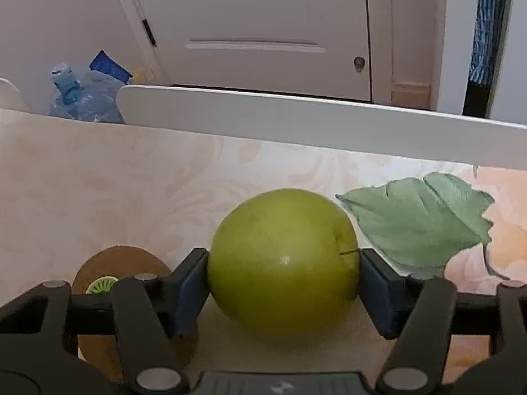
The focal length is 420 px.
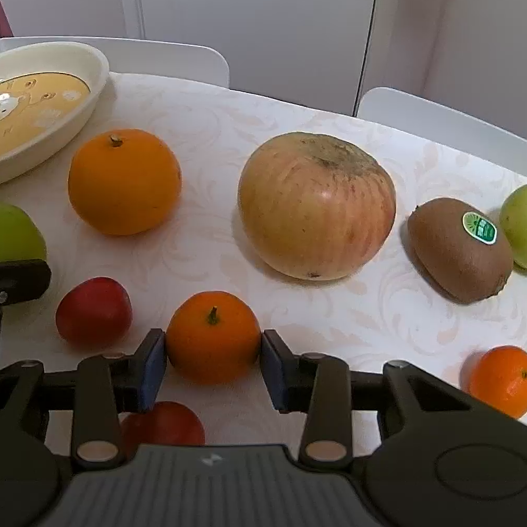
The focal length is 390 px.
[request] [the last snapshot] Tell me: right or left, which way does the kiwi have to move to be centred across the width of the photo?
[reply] left
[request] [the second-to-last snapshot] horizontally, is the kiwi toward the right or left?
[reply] left
